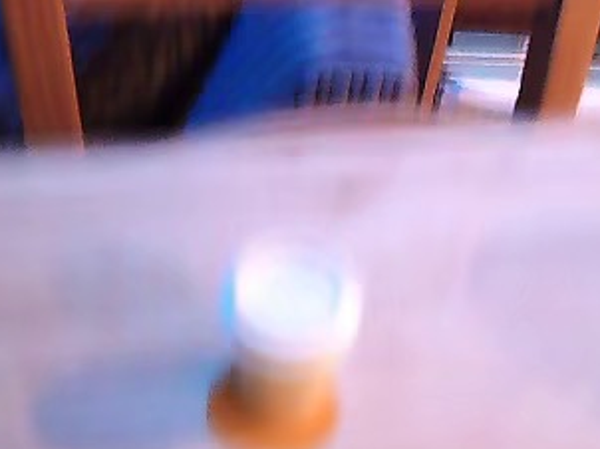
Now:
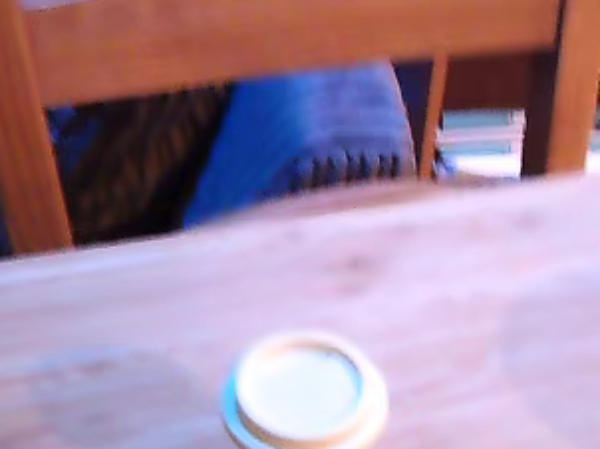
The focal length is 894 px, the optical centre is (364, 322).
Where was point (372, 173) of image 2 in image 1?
[374, 93]
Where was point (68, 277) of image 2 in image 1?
[85, 173]
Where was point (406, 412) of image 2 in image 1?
[379, 324]
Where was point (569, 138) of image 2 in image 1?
[566, 80]
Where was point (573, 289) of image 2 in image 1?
[542, 229]
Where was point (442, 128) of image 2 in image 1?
[450, 46]
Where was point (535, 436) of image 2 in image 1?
[490, 356]
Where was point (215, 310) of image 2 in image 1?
[217, 218]
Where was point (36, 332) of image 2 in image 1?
[54, 222]
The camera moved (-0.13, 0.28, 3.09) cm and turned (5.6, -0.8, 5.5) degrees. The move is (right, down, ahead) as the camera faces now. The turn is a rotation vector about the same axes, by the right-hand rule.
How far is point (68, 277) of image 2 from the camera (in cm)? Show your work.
Same point in image 1: (85, 173)
Lens distortion: small
Without the rotation = (85, 173) rotated by (-5.6, 0.8, -5.5) degrees = (93, 288)
Shift in x = 93 − 68 = 25 px
Pixels from centre = 93 − 364 = -271 px
Depth = (focal length × move right − pixels from centre × move ahead) ÷ shift = (894 × (-0.13) − (-271) × 3.09) ÷ 25 = (-116.22 − (-837.39)) ÷ 25 = 721.17 ÷ 25 = 28.8 cm
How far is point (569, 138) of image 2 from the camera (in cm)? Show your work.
Same point in image 1: (566, 80)
Lens distortion: small
Without the rotation = (566, 80) rotated by (-5.6, 0.8, -5.5) degrees = (555, 153)
Shift in y = 153 − 138 = 15 px
Pixels from centre = 153 − 322 = -169 px
Depth = (focal length × move down − pixels from centre × move ahead) ÷ shift = (894 × 0.28 − (-169) × 3.09) ÷ 15 = (250.32 − (-522.21)) ÷ 15 = 772.53 ÷ 15 = 51.5 cm
